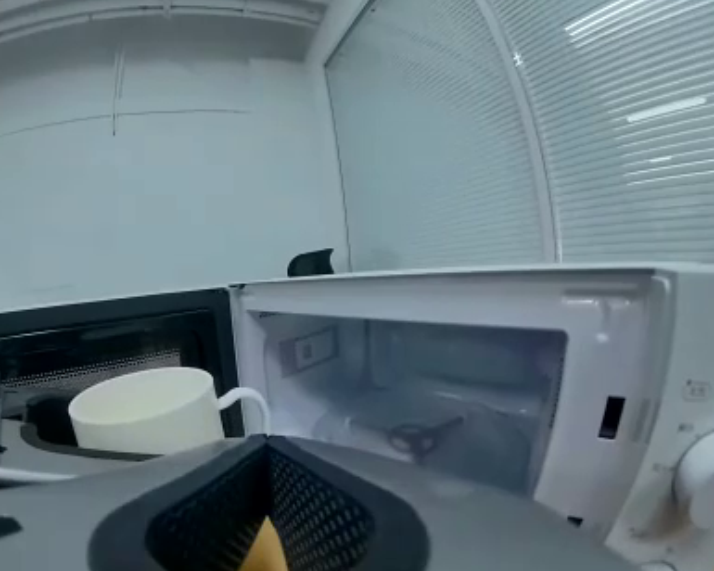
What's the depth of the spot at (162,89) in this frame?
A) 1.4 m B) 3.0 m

A

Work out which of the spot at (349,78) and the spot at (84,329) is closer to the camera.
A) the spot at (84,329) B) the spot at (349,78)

A

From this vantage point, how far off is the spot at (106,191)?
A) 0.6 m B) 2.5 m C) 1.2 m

C

